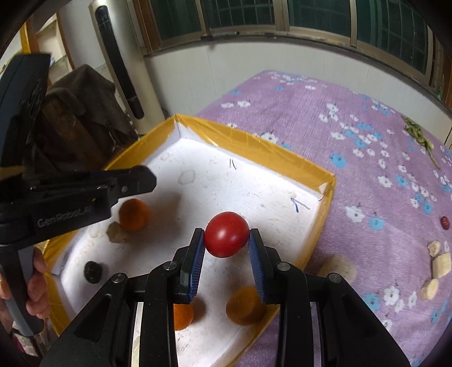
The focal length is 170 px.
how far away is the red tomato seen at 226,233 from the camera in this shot ~10.2 centimeters
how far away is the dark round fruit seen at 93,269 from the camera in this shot ~13.1 centimeters
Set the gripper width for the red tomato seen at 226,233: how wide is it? ~3.1 centimeters
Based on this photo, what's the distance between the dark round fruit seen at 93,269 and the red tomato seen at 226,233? ~15.7 centimeters
